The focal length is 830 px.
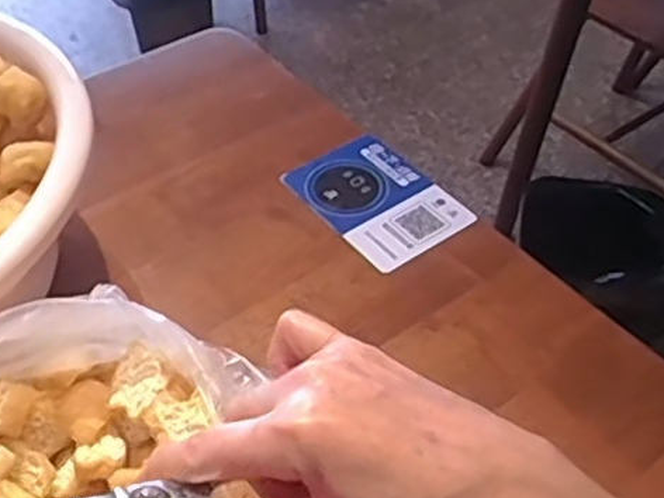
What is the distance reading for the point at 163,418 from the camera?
0.364 m

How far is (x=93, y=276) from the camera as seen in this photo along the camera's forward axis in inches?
22.09

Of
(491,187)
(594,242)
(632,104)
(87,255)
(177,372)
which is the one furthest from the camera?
(632,104)

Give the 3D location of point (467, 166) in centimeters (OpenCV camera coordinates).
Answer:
(29.8, -18.2, 183.3)

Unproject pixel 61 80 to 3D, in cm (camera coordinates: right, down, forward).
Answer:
(-16.8, -10.4, 50.5)

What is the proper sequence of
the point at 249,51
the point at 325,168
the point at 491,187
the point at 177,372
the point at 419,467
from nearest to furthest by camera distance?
the point at 419,467 → the point at 177,372 → the point at 325,168 → the point at 249,51 → the point at 491,187

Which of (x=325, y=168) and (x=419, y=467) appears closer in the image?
(x=419, y=467)

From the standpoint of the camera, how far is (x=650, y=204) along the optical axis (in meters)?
1.322

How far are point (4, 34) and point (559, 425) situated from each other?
43.0 centimetres

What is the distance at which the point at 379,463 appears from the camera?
0.293 meters

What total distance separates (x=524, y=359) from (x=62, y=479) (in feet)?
0.912

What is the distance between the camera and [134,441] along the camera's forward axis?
39.5 centimetres

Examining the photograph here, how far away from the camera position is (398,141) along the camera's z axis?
1.909m

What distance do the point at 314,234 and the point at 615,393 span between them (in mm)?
226

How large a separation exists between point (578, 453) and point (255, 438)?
0.243 metres

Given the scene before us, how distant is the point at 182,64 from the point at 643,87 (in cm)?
157.0

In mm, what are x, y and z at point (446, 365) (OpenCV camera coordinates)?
(69, 71, 505)

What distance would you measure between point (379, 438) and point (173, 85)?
498 millimetres

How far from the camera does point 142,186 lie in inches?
24.74

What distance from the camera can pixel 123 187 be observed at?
0.624 metres

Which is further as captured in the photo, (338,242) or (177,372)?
(338,242)

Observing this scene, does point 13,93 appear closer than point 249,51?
Yes

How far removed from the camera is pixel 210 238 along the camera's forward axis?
59.3cm
